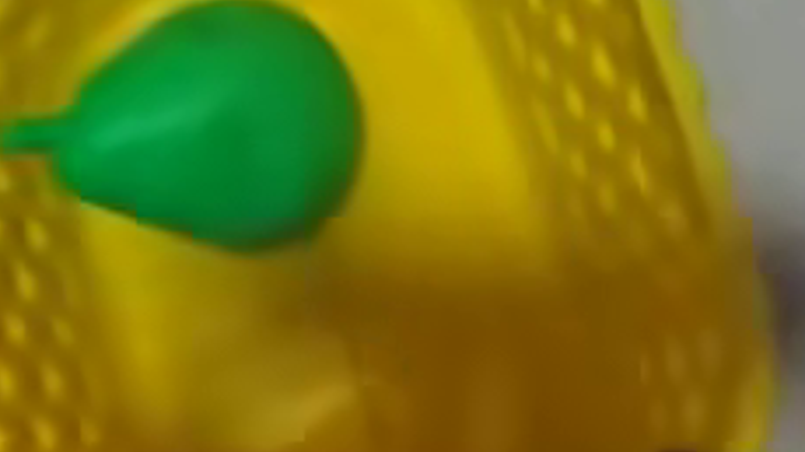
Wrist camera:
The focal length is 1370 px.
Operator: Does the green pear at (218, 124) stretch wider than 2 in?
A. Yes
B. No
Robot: A
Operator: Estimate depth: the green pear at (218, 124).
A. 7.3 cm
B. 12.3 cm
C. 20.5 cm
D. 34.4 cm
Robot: D
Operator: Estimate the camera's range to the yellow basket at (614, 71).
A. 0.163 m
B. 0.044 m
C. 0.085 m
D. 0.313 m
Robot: D
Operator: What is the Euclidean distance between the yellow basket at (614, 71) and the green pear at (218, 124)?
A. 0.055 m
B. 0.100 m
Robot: B
